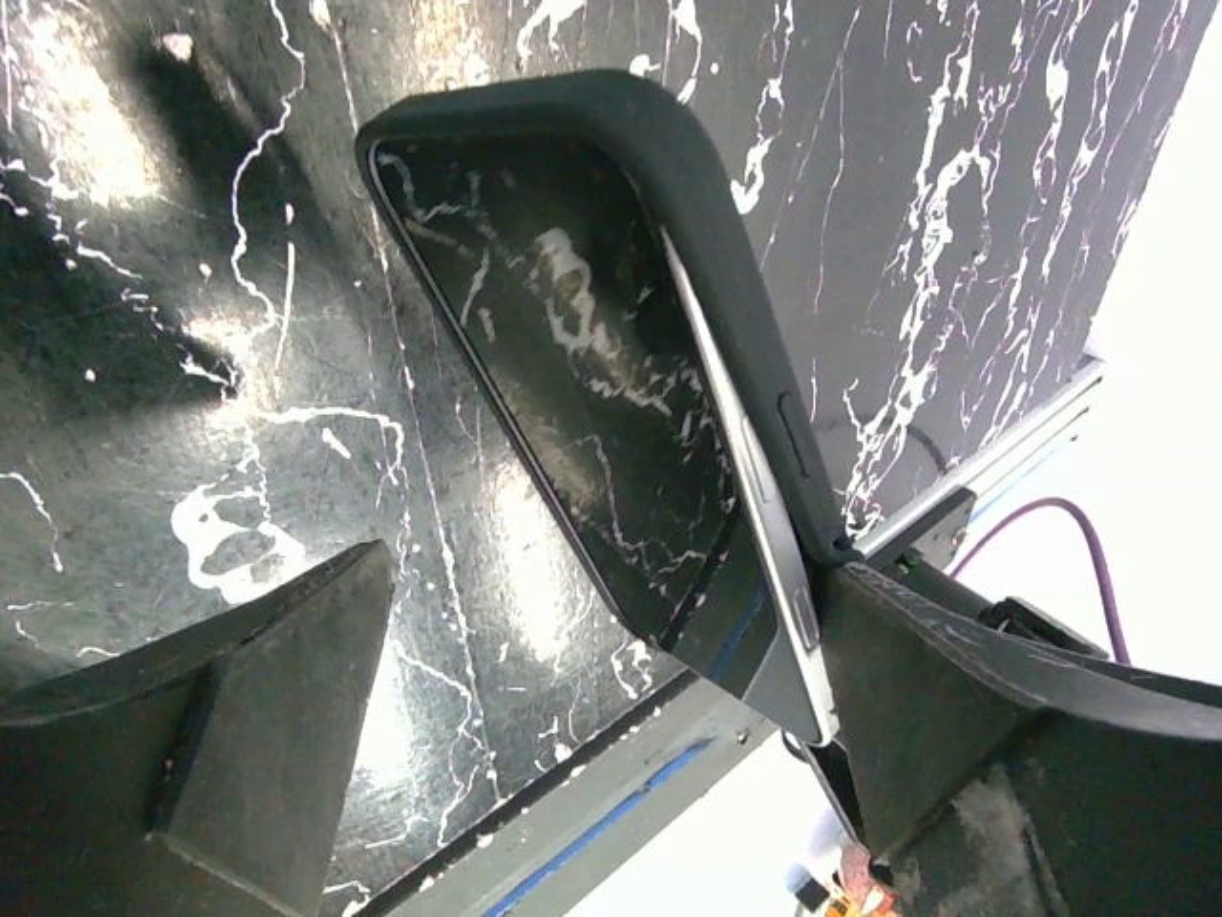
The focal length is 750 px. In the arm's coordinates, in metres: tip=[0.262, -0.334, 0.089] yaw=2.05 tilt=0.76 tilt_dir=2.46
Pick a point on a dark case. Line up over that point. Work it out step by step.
Dark case: at (671, 172)
Going straight down, the gripper lands at: (416, 412)
Error right in the picture: about -0.010 m, after correcting for the viewing angle (in raw pixels, the point is right of the landing spot)
Error up in the picture: about 0.079 m
Picture right, in the arm's axes = (cos(yaw), sin(yaw)) = (cos(2.05), sin(2.05)) = (-0.461, 0.887)
Picture up, in the arm's axes = (-sin(yaw), cos(yaw)) = (-0.887, -0.461)
Move = error right * picture right + error up * picture up = -0.010 * (-0.461, 0.887) + 0.079 * (-0.887, -0.461) = (-0.065, -0.045) m
Goal = tip + move = (0.262, -0.334) + (-0.065, -0.045) = (0.197, -0.379) m
Distance to move = sqrt((-0.065)^2 + (-0.045)^2) = 0.079 m
Lined up before moving (within 0.02 m)? 0.079 >= 0.02, so no
